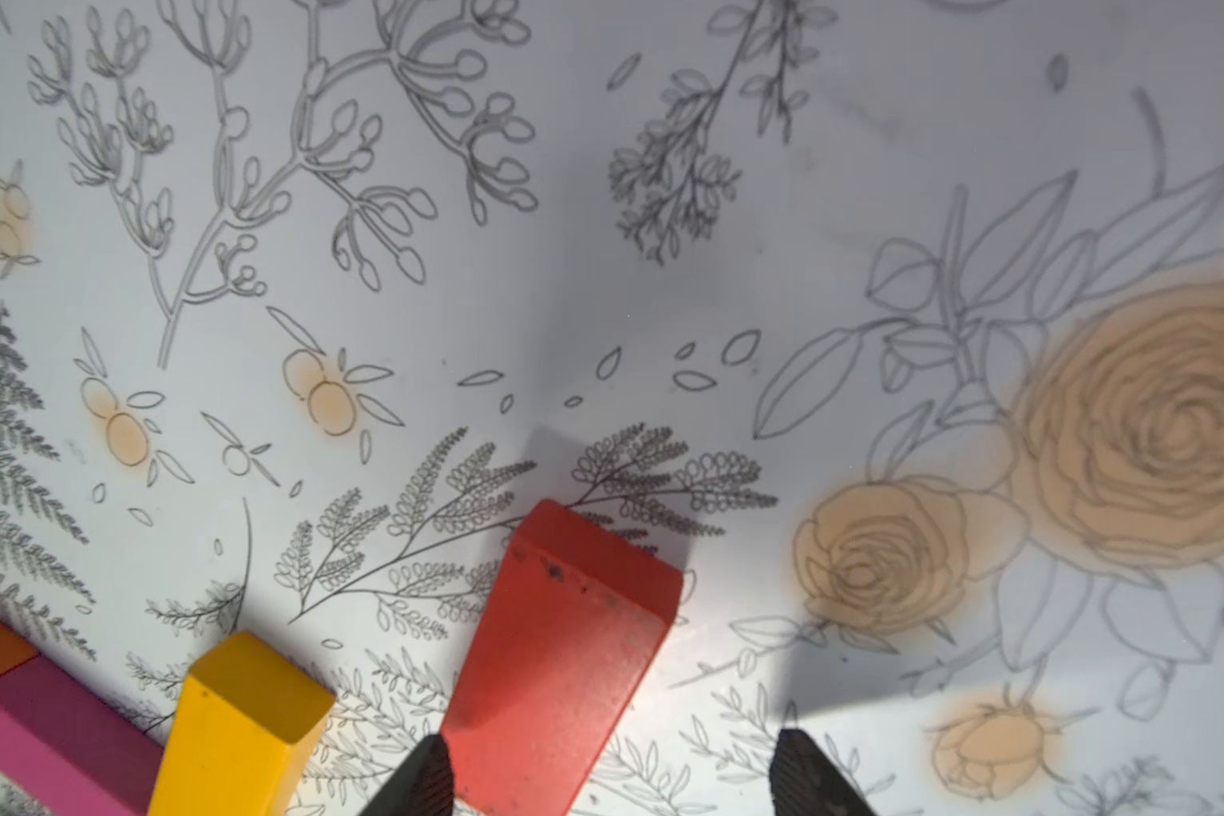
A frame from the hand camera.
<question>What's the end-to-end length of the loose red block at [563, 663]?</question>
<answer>0.059 m</answer>
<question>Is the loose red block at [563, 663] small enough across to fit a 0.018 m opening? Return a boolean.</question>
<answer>False</answer>
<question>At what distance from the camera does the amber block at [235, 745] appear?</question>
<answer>0.121 m</answer>
